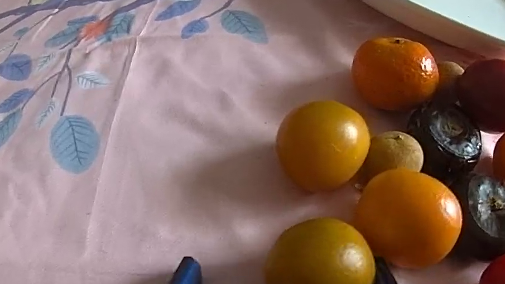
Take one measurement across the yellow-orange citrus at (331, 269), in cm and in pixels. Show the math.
Physical size ≈ 3.6 cm
Edges: (264, 275), (375, 266)
Apparent size = √((375 - 264)² + (275 - 266)²) = 111 px
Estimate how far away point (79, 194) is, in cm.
13.6
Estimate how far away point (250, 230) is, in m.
0.13
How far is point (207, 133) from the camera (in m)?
0.16
